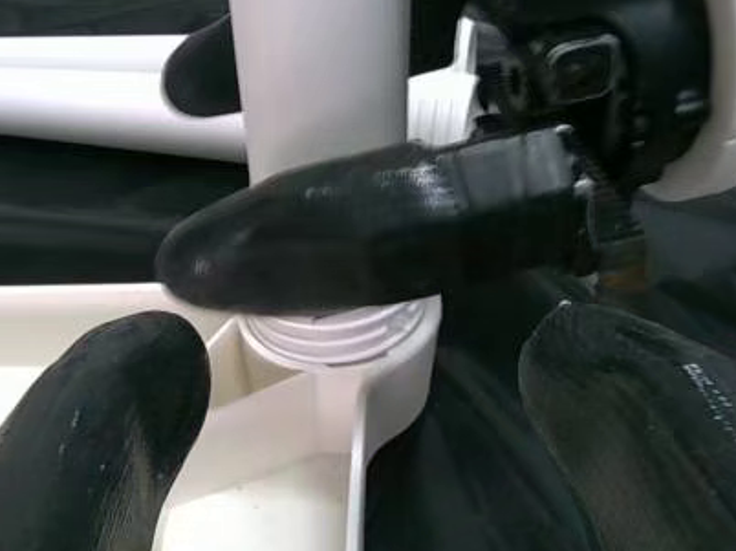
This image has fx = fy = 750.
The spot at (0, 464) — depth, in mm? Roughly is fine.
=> 61 mm
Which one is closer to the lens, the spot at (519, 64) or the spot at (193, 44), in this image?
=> The spot at (519, 64)
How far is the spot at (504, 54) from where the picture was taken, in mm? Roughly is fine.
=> 144 mm
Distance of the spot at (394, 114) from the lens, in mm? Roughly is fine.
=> 132 mm
